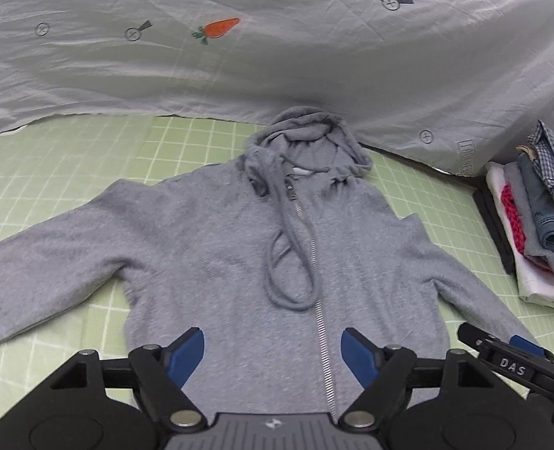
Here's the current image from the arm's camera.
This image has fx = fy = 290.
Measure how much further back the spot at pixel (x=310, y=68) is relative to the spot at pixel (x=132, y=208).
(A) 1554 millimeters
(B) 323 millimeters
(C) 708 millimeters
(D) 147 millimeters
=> D
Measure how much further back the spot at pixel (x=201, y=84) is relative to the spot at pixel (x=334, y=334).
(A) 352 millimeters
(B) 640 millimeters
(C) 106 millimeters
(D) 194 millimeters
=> D
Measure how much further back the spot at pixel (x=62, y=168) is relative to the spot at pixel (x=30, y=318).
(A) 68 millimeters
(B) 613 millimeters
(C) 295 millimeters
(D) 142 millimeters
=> D
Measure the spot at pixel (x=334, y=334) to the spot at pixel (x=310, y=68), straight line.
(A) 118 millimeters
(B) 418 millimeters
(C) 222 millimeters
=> B
